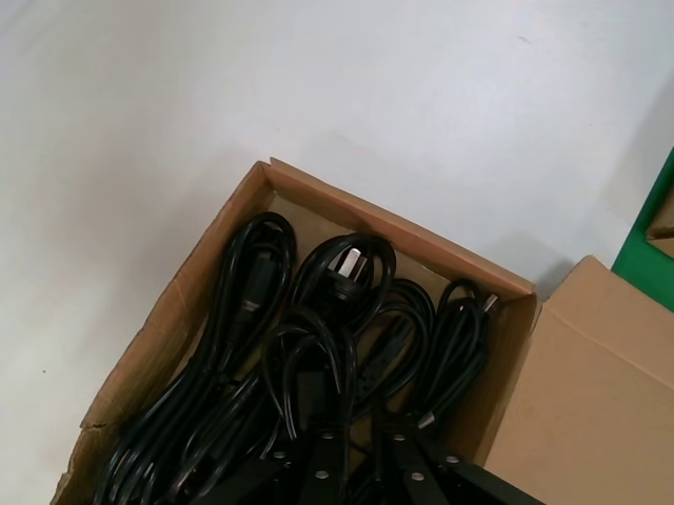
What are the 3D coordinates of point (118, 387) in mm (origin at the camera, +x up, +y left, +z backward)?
(-73, 122, -226)

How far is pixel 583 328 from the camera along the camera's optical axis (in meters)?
0.246

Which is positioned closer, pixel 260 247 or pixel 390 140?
pixel 260 247

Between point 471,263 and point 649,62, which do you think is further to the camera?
point 649,62

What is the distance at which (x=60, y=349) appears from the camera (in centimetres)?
27.0

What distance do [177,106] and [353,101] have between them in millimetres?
129

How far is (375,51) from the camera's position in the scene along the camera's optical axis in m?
0.318

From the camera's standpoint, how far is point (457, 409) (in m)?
0.249

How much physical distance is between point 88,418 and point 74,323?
8.3 cm

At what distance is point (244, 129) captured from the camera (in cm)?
30.1

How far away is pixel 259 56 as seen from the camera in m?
0.311

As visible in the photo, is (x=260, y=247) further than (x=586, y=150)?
No

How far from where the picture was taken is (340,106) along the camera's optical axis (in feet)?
1.013

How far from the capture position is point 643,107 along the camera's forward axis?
32.1cm

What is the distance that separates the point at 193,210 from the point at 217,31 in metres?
0.141

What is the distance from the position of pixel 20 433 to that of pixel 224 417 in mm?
146

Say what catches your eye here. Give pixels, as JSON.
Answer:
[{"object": "cables", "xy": [317, 327]}]

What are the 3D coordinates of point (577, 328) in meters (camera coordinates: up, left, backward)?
(-0.044, -0.142, -0.244)
